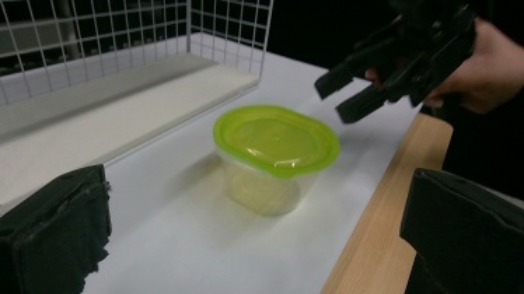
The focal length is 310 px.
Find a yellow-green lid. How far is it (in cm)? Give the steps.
Pixel: (273, 137)
Opposite edges: (218, 119), (332, 161)
Size in pixels = √((332 − 218)² + (161 − 119)²) = 121 px
Actual size ≈ 10.0 cm
Depth = focal length × actual size ÷ size in pixels = 310 × 10.0 ÷ 121 = 25.6 cm
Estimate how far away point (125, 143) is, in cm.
31.1
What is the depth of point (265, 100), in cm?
45.8
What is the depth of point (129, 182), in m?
0.283
